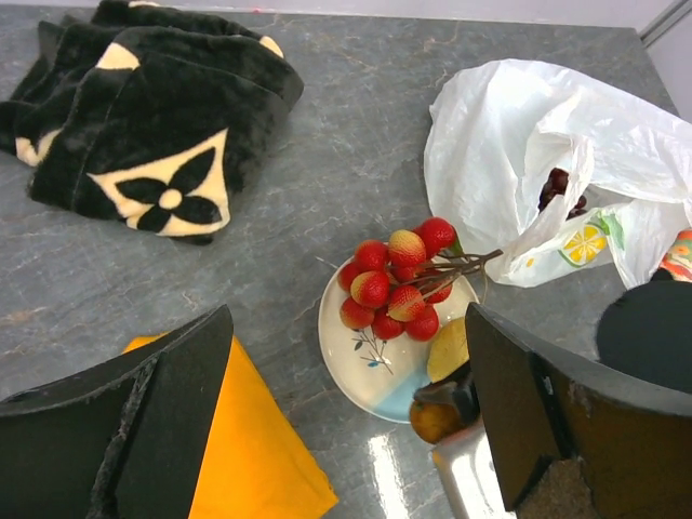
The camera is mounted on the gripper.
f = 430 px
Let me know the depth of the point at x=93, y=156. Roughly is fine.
I'd estimate 0.41 m.

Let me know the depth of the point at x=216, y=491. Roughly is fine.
I'd estimate 0.39 m.

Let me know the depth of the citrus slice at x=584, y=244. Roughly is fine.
I'd estimate 0.51 m.

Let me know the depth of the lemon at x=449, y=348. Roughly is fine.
I'd estimate 0.45 m.

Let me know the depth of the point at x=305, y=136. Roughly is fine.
I'd estimate 0.55 m.

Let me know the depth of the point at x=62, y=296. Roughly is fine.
I'd estimate 0.42 m.

